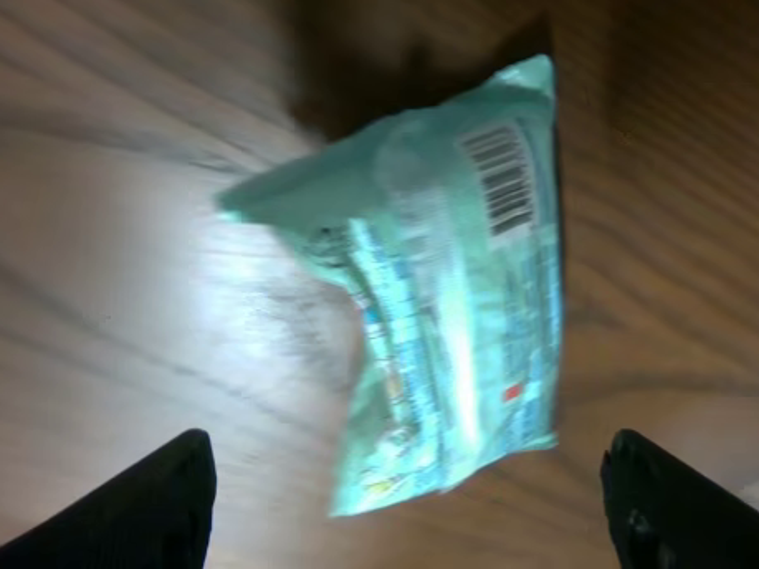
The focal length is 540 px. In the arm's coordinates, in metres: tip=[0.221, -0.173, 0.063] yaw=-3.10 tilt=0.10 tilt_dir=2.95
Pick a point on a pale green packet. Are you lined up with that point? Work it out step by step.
Pale green packet: at (440, 331)
Going straight down, the gripper lands at: (388, 379)
Error right in the picture ≈ 0.010 m
Error up in the picture ≈ 0.011 m
Picture right, in the arm's axes = (cos(yaw), sin(yaw)) = (cos(-3.10), sin(-3.10)) = (-0.999, -0.042)
Picture up, in the arm's axes = (-sin(yaw), cos(yaw)) = (0.042, -0.999)
Move = error right * picture right + error up * picture up = 0.010 * (-0.999, -0.042) + 0.011 * (0.042, -0.999) = (-0.010, -0.011) m
New position = tip + move = (0.221, -0.173) + (-0.010, -0.011) = (0.211, -0.184) m
Length of the move = sqrt((-0.010)^2 + (-0.011)^2) = 0.015 m
Lined up (within 0.02 m)? 0.015 < 0.02, so yes
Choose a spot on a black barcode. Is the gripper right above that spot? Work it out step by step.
Black barcode: at (508, 179)
Going straight down, the gripper lands at: (388, 379)
Error right in the picture ≈ 0.025 m
Error up in the picture ≈ 0.040 m
Picture right, in the arm's axes = (cos(yaw), sin(yaw)) = (cos(-3.10), sin(-3.10)) = (-0.999, -0.042)
Picture up, in the arm's axes = (-sin(yaw), cos(yaw)) = (0.042, -0.999)
Move = error right * picture right + error up * picture up = 0.025 * (-0.999, -0.042) + 0.040 * (0.042, -0.999) = (-0.023, -0.041) m
New position = tip + move = (0.221, -0.173) + (-0.023, -0.041) = (0.198, -0.214) m
Length of the move = sqrt((-0.023)^2 + (-0.041)^2) = 0.047 m
Lined up (within 0.02 m)? 0.047 >= 0.02, so no
